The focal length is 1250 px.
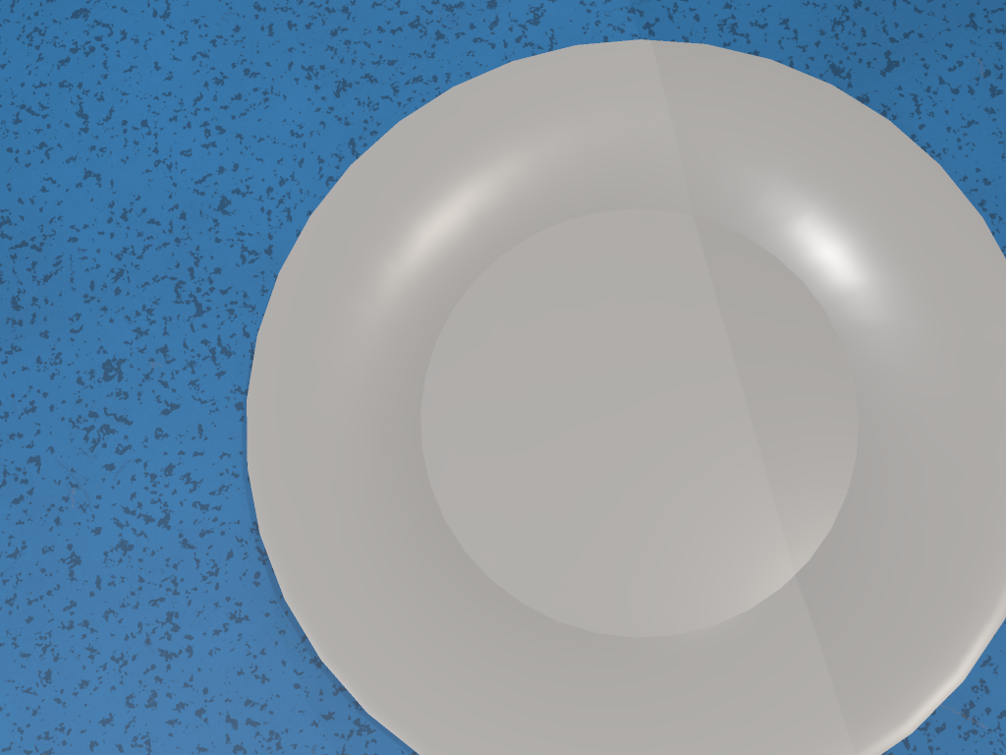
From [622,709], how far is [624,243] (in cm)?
10.6

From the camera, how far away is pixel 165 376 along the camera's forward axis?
30.0 cm

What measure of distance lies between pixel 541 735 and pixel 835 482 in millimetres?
85

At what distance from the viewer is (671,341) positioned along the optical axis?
0.288 metres

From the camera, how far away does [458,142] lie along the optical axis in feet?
0.964

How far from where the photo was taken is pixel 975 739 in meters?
0.268

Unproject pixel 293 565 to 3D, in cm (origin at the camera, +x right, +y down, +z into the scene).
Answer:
(-4.6, 4.1, 27.4)

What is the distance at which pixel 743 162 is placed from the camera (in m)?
0.290

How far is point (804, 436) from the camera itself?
28.1cm

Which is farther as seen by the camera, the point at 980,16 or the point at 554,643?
the point at 980,16

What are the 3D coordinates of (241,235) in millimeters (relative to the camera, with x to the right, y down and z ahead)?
(-64, -35, 306)

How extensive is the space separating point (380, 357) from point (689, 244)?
0.077 metres

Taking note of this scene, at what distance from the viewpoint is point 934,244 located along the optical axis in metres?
0.279

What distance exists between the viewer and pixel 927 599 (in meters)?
0.264

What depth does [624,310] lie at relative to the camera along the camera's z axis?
0.291 metres

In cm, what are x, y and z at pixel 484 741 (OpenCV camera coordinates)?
(-0.4, 7.7, 26.3)

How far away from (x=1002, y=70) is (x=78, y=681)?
0.854 feet

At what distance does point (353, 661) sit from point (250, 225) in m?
0.109

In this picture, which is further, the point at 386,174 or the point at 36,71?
the point at 36,71

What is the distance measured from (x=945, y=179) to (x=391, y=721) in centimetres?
17.0
